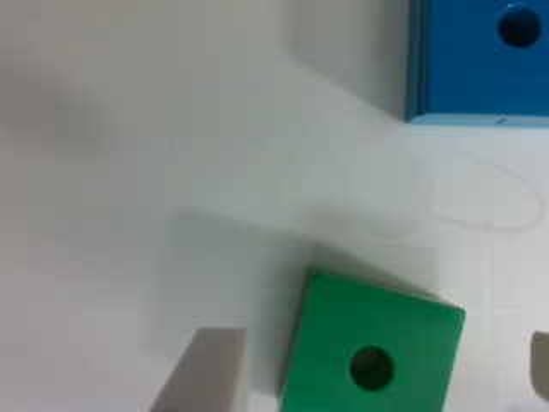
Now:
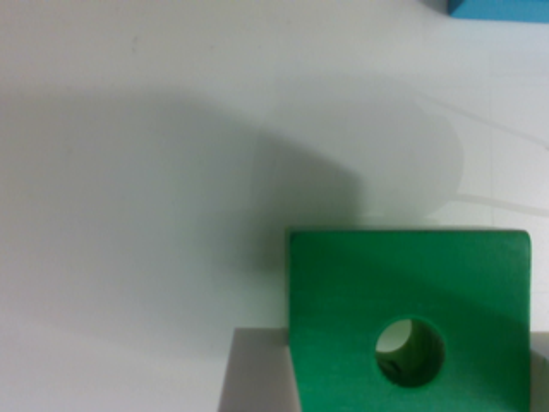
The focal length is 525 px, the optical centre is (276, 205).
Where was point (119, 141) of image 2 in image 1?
[159, 219]
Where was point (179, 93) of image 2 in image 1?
[205, 183]
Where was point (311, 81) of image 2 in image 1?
[306, 173]
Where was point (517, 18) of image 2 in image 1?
[463, 125]
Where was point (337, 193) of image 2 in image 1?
[326, 258]
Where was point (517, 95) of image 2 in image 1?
[464, 183]
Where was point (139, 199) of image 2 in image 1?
[174, 264]
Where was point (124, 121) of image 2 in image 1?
[163, 204]
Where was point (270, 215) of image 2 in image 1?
[275, 275]
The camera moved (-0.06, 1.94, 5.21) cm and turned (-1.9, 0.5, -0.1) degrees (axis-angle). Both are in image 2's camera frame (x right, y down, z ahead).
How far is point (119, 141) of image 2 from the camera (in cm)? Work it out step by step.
Same point in image 1: (159, 219)
Lens distortion: small
Corrected for the turn = (159, 219) rotated by (1.9, -0.5, 0.1) degrees = (154, 201)
Parallax in y = 201 - 141 = 60 px
Pixels from centre = 201 - 205 = -4 px
Depth = (focal length * move down - pixels from centre * move ahead) / parallax = (525 * 1.94 - (-4) * 5.21) / 60 = (1018.5 - (-20.84)) / 60 = 1039.34 / 60 = 17.3 cm
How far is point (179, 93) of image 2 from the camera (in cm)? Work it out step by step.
Same point in image 1: (205, 183)
Lens distortion: small
Corrected for the turn = (205, 183) rotated by (1.9, -0.5, 0.1) degrees = (200, 165)
Parallax in y = 165 - 93 = 72 px
Pixels from centre = 165 - 205 = -40 px
Depth = (focal length * move down - pixels from centre * move ahead) / parallax = (525 * 1.94 - (-40) * 5.21) / 72 = (1018.5 - (-208.4)) / 72 = 1226.9 / 72 = 17.0 cm
